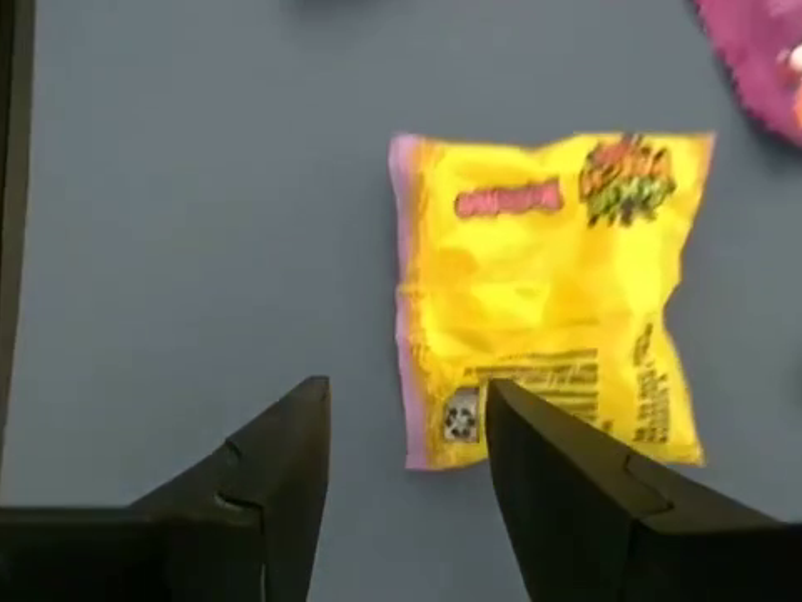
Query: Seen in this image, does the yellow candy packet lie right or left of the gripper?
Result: Right
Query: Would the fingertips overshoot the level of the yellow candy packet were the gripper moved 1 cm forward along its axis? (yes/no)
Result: No
